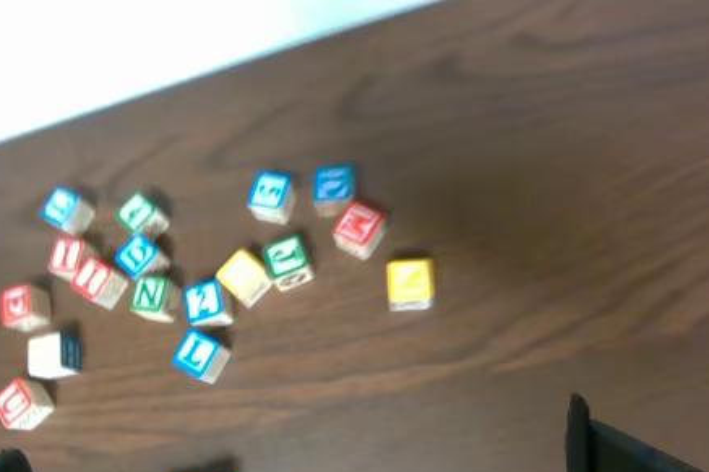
Let's figure out how wide the block located at [242, 276] is. [mm] Number only.
38
How wide is the yellow cube located at [411, 273], for grasping purposes (mm)? Number only.
34
If I'm looking through this camera, how far away is the block located at [242, 276] (mm)? Number only.
423
